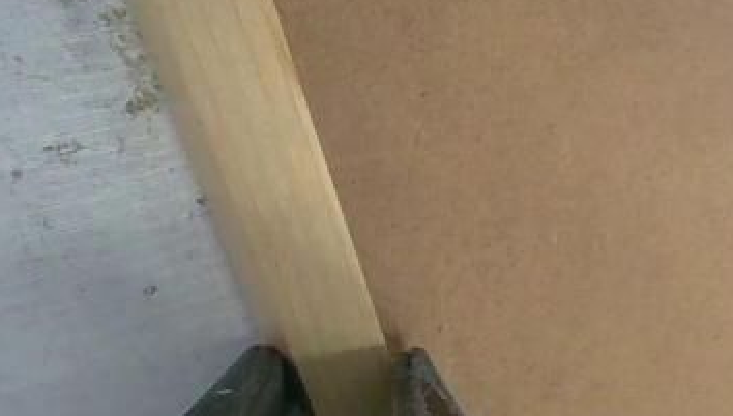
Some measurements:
What depth does the camera see point (x=85, y=104) at? Answer in cm.
Answer: around 12.7 centimeters
Pick the farther one: point (x=580, y=230) or point (x=222, y=63).
Answer: point (x=580, y=230)
does point (x=582, y=162) exceed 30 centimeters in distance from the camera
Yes or no?
Answer: no
How far away from the viewer does point (x=448, y=350) sit? Answer in cm.
Answer: around 16.4 centimeters
Less than 6.6 centimeters between the lens and point (x=342, y=137)? Yes or no?
Answer: no
Find the depth of point (x=406, y=147). Answer in cm.
Answer: around 15.0 centimeters
Measure the straight-line distance from point (x=222, y=63) to point (x=580, y=230). Answer in cm.
Answer: around 8.0 centimeters
